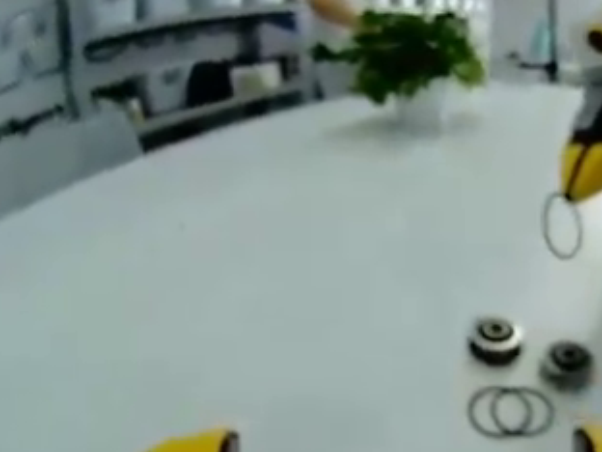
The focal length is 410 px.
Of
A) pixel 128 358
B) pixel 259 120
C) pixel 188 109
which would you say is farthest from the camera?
pixel 188 109

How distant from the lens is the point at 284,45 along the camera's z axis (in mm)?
2990

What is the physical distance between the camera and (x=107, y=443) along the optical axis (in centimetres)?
26.4

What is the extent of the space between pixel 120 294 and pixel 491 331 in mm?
406

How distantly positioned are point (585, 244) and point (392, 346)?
27.7 cm

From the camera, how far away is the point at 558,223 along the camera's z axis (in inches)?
17.61

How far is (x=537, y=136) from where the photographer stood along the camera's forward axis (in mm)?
815

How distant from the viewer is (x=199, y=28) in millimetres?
2529

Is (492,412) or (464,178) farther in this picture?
(464,178)

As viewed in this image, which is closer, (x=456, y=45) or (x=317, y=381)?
(x=317, y=381)

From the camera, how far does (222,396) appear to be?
29.8 cm

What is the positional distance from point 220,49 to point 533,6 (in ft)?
11.869

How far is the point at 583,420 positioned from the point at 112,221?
73.5 cm

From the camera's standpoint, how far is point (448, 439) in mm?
225

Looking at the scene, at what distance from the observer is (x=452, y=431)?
9.07 inches

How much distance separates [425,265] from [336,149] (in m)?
0.503

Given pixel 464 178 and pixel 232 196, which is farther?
pixel 232 196

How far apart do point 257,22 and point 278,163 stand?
92.58 inches

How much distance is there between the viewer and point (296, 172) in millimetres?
755

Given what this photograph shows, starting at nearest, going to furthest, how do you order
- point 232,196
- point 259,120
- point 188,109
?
1. point 232,196
2. point 259,120
3. point 188,109

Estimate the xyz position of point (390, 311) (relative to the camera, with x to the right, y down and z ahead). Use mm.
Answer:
(79, 77, 356)

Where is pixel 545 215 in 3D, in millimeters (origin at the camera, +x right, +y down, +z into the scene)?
(293, -15, 435)

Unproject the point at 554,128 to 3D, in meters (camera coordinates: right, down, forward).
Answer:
(0.627, -0.258, 0.874)
